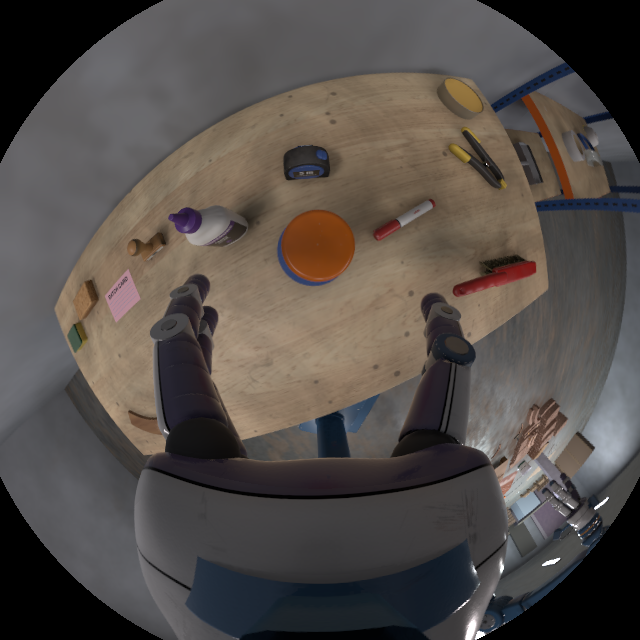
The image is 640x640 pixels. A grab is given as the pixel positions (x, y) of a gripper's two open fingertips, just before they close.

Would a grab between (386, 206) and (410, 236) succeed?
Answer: Yes

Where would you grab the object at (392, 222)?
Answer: [[398, 209], [409, 228]]

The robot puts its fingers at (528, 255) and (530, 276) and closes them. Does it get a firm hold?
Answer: No

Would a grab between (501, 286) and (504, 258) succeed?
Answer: Yes

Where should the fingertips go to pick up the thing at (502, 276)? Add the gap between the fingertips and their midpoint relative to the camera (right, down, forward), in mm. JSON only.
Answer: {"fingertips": [[494, 261], [496, 288]], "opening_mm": 55, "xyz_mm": [347, -89, 319]}

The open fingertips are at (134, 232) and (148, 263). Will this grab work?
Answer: Yes

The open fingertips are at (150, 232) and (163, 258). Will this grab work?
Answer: No

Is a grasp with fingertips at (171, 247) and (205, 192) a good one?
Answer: Yes

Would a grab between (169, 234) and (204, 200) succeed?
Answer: Yes

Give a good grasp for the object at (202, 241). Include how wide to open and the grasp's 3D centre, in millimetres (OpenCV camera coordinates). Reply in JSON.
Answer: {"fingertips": [[186, 245], [189, 197]], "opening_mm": 55, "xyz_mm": [-144, -108, 185]}

